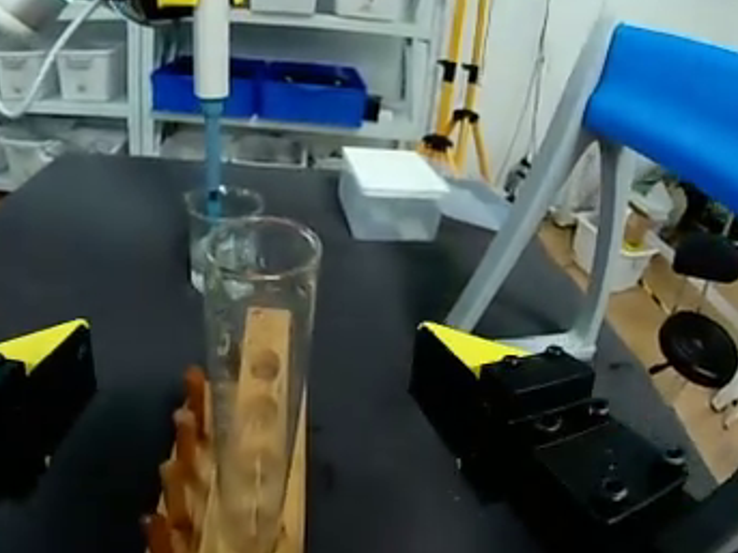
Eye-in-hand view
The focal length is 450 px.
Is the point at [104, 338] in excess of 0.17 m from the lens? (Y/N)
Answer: Y
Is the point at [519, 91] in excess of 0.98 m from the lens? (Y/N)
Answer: Y
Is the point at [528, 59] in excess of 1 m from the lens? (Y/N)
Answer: Y
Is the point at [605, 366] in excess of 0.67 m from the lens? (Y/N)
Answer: N
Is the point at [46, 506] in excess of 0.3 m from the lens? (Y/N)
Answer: N
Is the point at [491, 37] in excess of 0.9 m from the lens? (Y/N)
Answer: Y
